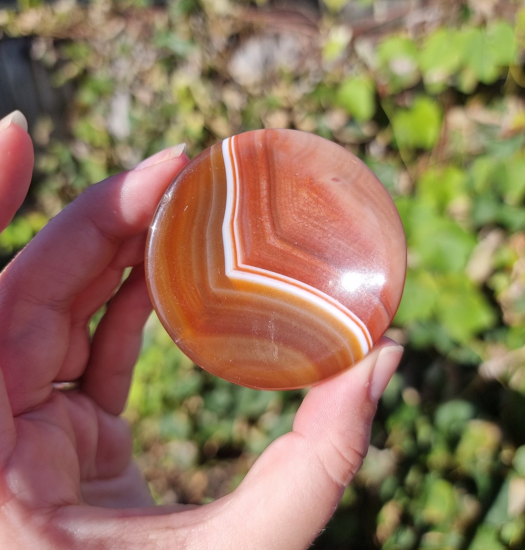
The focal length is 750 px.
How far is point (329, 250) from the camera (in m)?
0.168
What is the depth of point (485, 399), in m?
0.226
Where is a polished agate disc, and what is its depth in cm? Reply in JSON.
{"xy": [276, 259], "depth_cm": 16.9}
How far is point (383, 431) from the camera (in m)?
0.246
